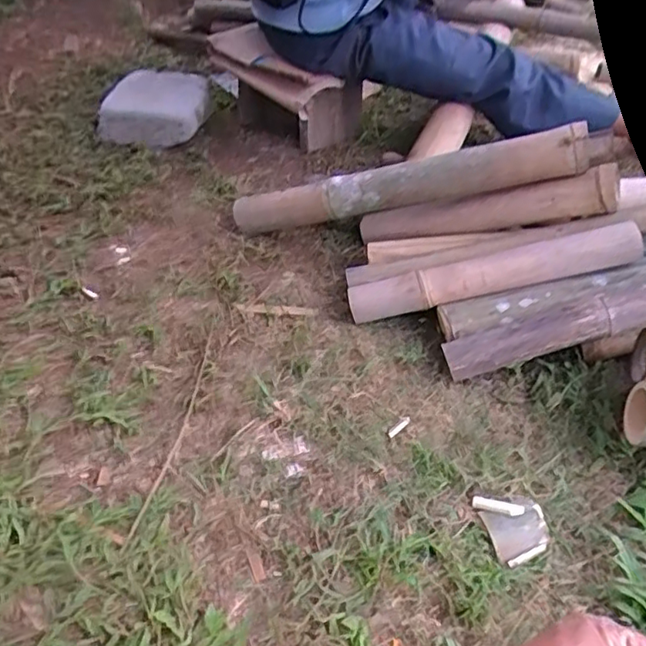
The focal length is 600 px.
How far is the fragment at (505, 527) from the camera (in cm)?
67.8
